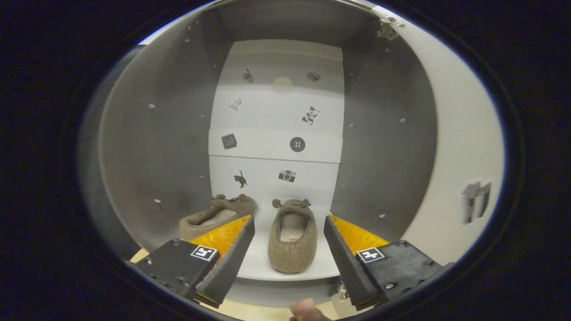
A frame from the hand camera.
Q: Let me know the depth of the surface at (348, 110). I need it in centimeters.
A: Approx. 32 cm.
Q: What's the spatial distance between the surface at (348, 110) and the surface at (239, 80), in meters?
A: Approx. 0.30 m.
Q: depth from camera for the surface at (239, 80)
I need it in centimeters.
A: Approx. 31 cm.
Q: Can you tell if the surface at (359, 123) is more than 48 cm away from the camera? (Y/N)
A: N.
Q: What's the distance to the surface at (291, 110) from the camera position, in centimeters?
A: Approx. 34 cm.
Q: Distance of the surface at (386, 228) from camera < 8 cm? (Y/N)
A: N.
